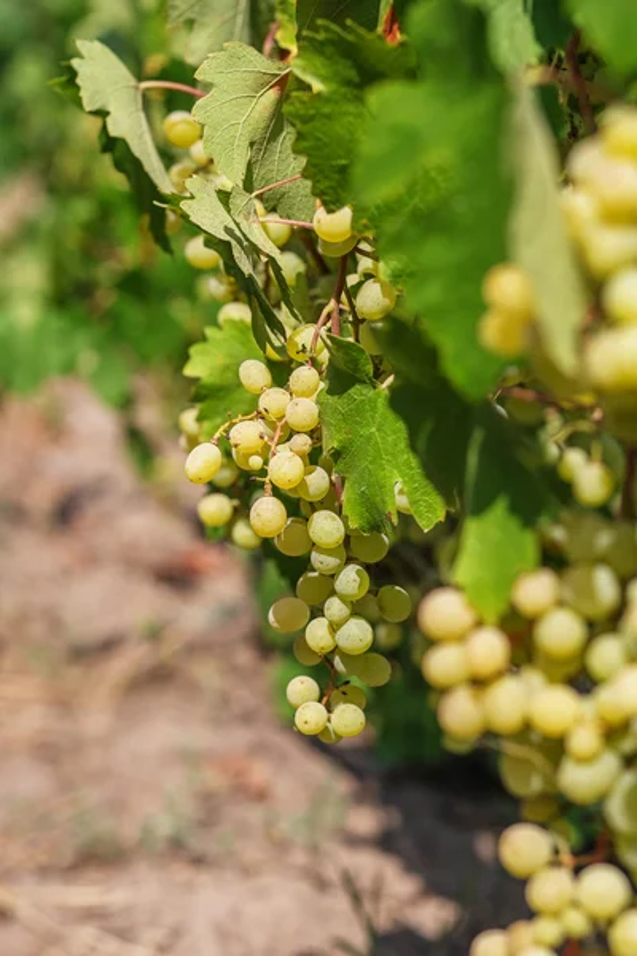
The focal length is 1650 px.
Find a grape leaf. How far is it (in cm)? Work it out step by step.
Position in the image: (543, 235)
Opposite edges: (521, 88), (569, 372)
Apparent size = sqrt((569 - 521)^2 + (372 - 88)^2) = 288 px
Actual size: about 6.9 cm
Distance from the camera = focal length * actual size / apparent size = 1650 * 6.9 / 288 = 39.5 cm
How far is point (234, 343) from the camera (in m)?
0.691
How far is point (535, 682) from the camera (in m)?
0.437
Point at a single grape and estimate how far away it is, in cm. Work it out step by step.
Position in the image: (445, 615)
Opposite edges: (418, 612), (475, 617)
Apparent size = sqrt((475 - 418)^2 + (617 - 612)^2) = 57 px
Actual size: about 1.5 cm
Distance from the camera = focal length * actual size / apparent size = 1650 * 1.5 / 57 = 43.4 cm
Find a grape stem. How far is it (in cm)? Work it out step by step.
Position in the image: (171, 86)
Opposite edges: (140, 83), (204, 91)
Apparent size = sqrt((204 - 140)^2 + (91 - 83)^2) = 64 px
Actual size: about 2.8 cm
Distance from the camera = focal length * actual size / apparent size = 1650 * 2.8 / 64 = 72.2 cm
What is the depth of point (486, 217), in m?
0.409
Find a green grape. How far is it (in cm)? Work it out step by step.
Position in the image: (602, 891)
Opposite edges: (586, 867), (618, 915)
Apparent size = sqrt((618 - 586)^2 + (915 - 867)^2) = 58 px
Actual size: about 1.5 cm
Distance from the camera = focal length * actual size / apparent size = 1650 * 1.5 / 58 = 42.7 cm
